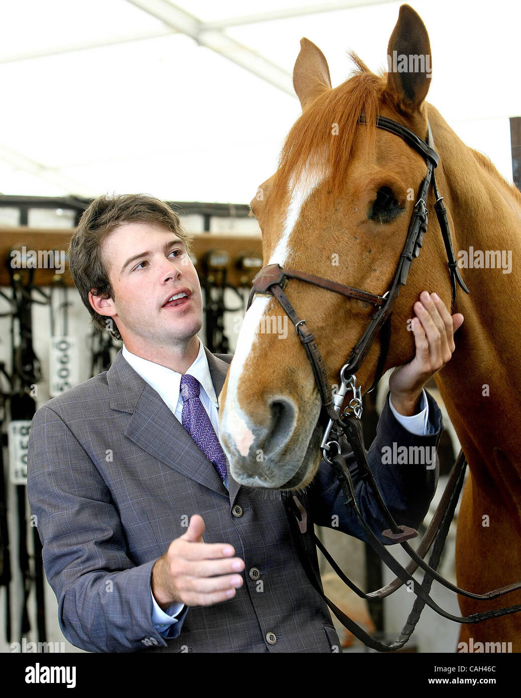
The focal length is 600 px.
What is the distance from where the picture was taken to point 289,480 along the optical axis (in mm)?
1143

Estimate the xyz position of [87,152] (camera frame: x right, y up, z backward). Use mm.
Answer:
(-934, 1059, -3238)

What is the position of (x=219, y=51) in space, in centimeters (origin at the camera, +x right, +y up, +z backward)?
(-18, 132, -266)

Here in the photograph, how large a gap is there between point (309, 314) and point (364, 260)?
0.52ft

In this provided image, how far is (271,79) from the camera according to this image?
2809 mm

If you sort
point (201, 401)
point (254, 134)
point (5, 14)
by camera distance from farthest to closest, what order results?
point (254, 134)
point (5, 14)
point (201, 401)

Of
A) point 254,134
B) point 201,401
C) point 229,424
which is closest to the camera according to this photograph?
point 229,424

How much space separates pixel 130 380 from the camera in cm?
157

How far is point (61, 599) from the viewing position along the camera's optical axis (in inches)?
50.4

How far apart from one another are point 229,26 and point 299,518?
83.4 inches

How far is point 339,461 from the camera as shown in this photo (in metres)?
1.25

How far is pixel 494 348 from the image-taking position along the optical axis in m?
1.39

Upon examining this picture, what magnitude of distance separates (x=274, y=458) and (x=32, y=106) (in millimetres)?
2603

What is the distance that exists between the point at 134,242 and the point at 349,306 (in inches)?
27.9

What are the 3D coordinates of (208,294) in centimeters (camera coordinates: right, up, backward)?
(-27, 28, -304)

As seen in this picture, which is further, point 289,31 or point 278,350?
point 289,31

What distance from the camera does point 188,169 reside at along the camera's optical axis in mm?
3367

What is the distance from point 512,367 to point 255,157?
2.24 meters

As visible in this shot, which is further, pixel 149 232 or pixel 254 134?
pixel 254 134

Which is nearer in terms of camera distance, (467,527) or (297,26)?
(467,527)

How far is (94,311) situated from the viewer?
1.89 meters

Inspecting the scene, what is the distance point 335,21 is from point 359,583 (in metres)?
2.76

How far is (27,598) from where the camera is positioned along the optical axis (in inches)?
109
